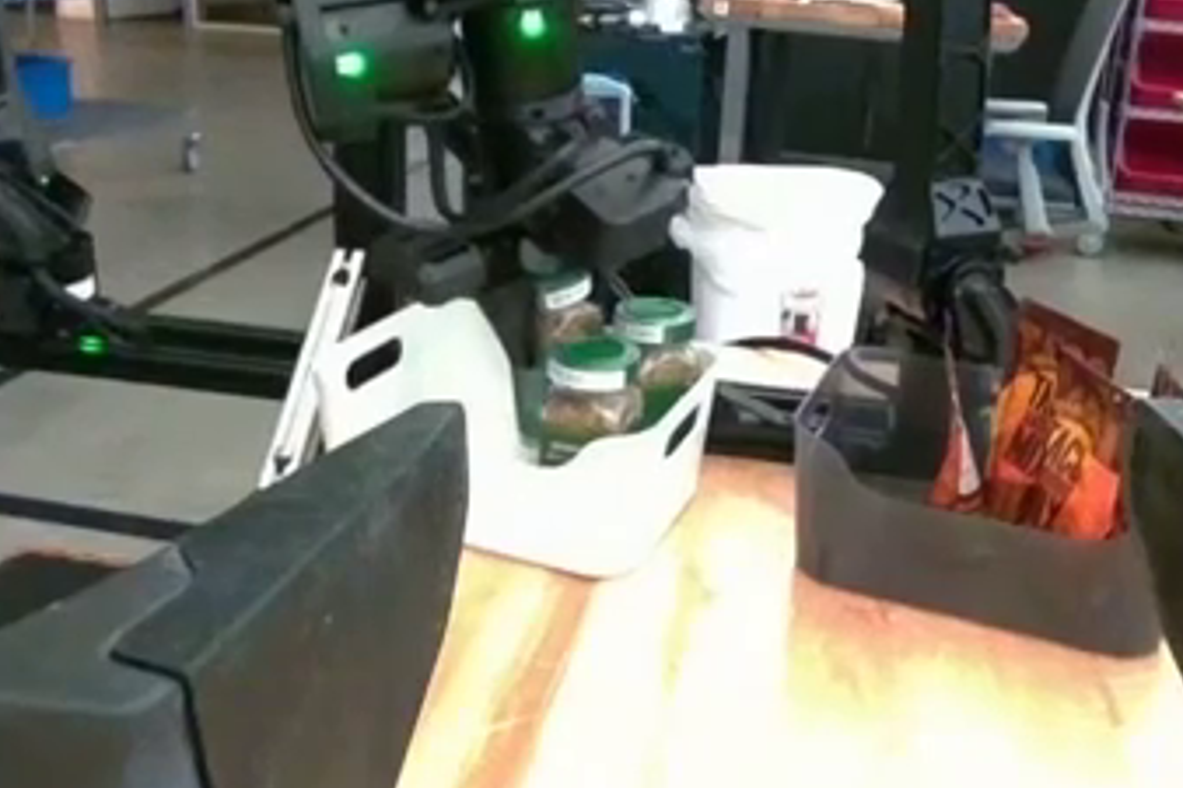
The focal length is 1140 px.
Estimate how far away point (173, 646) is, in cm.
6.2
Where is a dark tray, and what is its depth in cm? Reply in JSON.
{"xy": [1006, 576], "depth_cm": 53.3}
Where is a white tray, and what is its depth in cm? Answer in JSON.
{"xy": [579, 520], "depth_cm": 56.2}
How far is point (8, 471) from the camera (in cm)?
220.1
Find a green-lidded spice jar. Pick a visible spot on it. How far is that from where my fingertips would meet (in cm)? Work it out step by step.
Where the fingertips would meet: at (798, 444), depth: about 10.9 cm
Green-lidded spice jar: at (593, 401), depth: about 55.8 cm
Ahead = object depth - fingertip depth = 55.8 - 10.9 = 44.9 cm
Right of the fingertips: about -5.7 cm
Down from the fingertips: about 5.5 cm
Distance = sqrt(ahead^2 + right^2 + down^2) = sqrt(44.9^2 + (-5.7)^2 + 5.5^2) = 45.6 cm
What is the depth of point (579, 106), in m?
0.56
